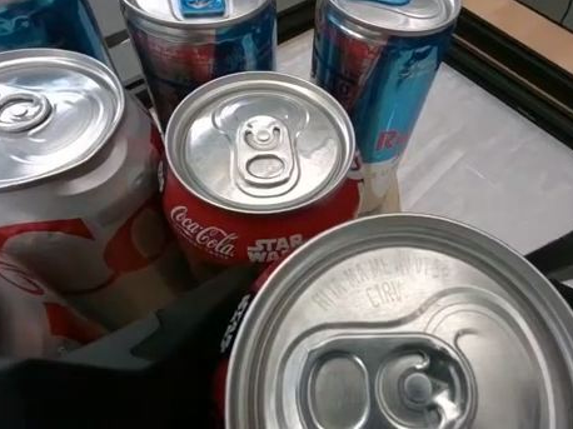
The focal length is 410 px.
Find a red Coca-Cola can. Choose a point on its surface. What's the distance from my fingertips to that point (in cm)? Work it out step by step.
Where the fingertips would meet: at (368, 278), depth ≈ 11.0 cm
Red Coca-Cola can: at (265, 179), depth ≈ 10.3 cm
Ahead = object depth - fingertip depth = 10.3 - 11.0 = -0.7 cm
Right of the fingertips ≈ -2.7 cm
Down from the fingertips ≈ -2.6 cm
Total distance = sqrt(ahead^2 + right^2 + down^2) = sqrt((-0.7)^2 + (-2.7)^2 + (-2.6)^2) = 3.8 cm
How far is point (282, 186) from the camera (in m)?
0.104
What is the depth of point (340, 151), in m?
0.113
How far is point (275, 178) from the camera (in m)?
0.103
